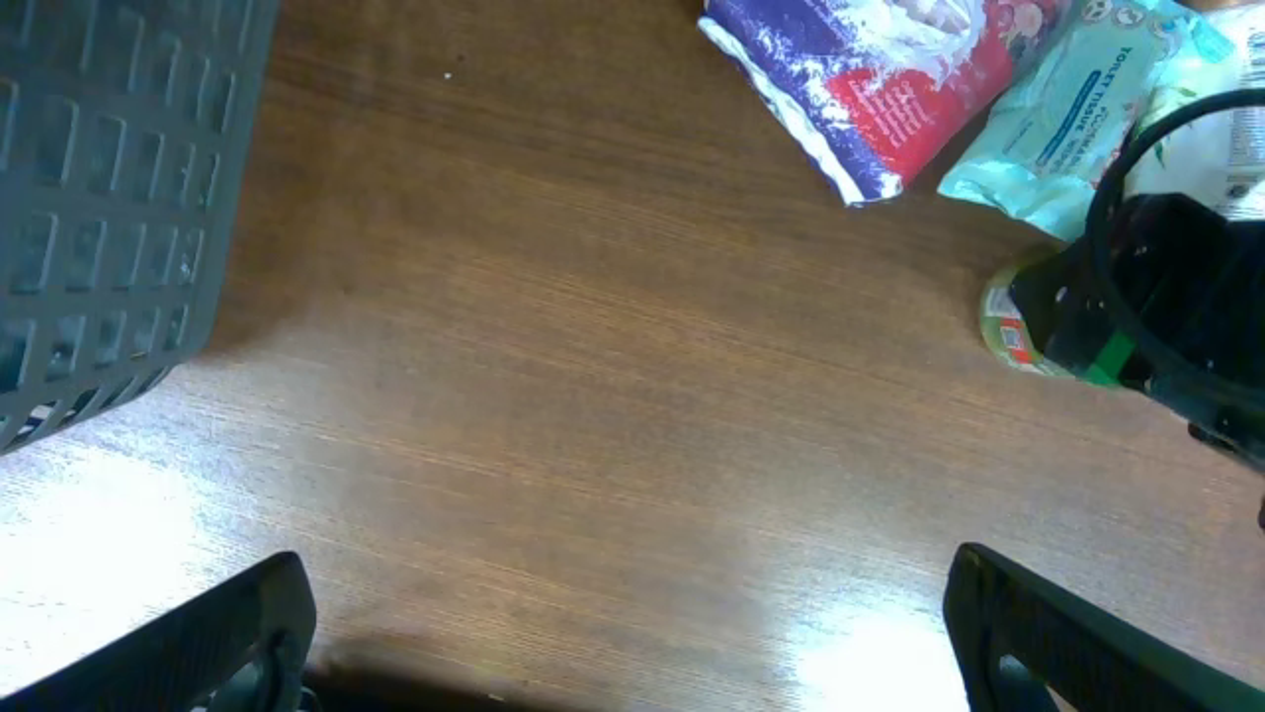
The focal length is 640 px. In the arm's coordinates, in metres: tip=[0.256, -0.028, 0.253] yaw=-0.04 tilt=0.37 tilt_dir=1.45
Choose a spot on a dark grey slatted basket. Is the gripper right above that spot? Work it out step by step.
Dark grey slatted basket: pixel (99, 198)
Spot straight below the gripper: (616, 378)
Error right in the picture ≈ -0.189 m
Error up in the picture ≈ 0.078 m
Picture right, in the arm's axes = (cos(yaw), sin(yaw)) = (cos(-0.04), sin(-0.04)) = (0.999, -0.040)
Picture up, in the arm's axes = (-sin(yaw), cos(yaw)) = (0.040, 0.999)
Move = error right · picture right + error up · picture up = -0.189 · (0.999, -0.040) + 0.078 · (0.040, 0.999) = (-0.186, 0.085) m
Target = tip + move = (0.256, -0.028) + (-0.186, 0.085) = (0.070, 0.057) m
Distance to move = √((-0.186)² + 0.085²) = 0.205 m
Lined up (within 0.02 m)? 0.205 ≥ 0.02, so no
